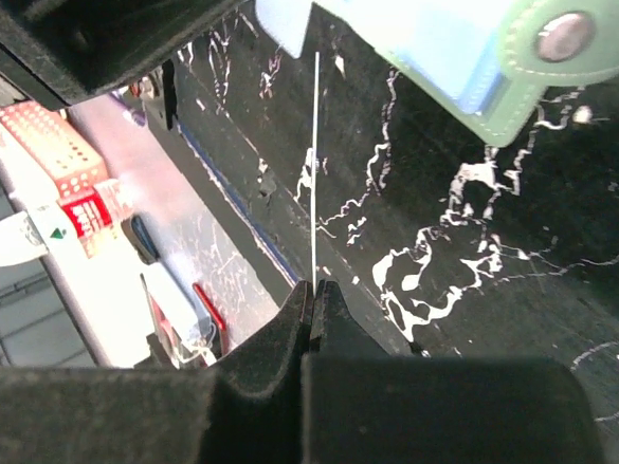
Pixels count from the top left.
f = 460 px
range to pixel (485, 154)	15 centimetres
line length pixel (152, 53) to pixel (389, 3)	8 centimetres
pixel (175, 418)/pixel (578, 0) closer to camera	pixel (175, 418)
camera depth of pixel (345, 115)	20 centimetres
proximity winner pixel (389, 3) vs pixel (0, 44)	pixel (0, 44)
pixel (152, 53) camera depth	10 centimetres
